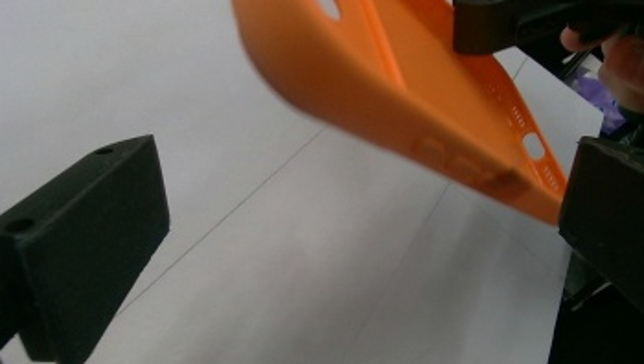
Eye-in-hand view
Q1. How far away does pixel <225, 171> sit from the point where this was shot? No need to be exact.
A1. about 23 centimeters

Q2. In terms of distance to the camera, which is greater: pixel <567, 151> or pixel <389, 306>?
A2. pixel <567, 151>

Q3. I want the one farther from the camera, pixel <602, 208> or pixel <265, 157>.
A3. pixel <265, 157>

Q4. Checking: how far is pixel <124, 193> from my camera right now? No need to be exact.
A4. about 8 centimeters

